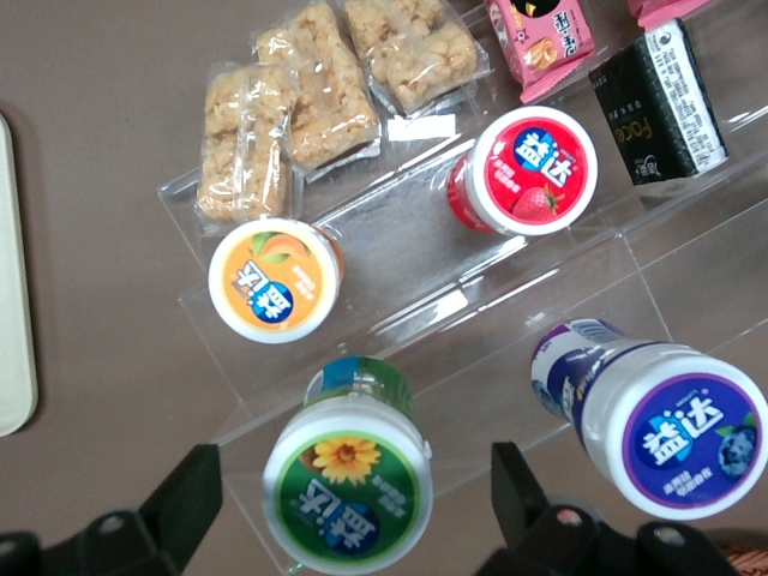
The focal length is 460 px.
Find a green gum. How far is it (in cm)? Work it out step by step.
Position in the image: (348, 480)
Edge pixels: (265, 466), (430, 466)
Size in the image = 430 - 265 = 165 px
Physical size ≈ 5.1 cm
Distance from the camera = focal length · physical size / size in the image = 460 · 5.1 / 165 = 14.2 cm
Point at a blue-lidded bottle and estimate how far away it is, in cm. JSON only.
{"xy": [666, 414], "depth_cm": 14.3}
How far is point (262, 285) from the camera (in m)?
0.195
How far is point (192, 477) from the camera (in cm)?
12.0
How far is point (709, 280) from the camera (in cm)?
37.6
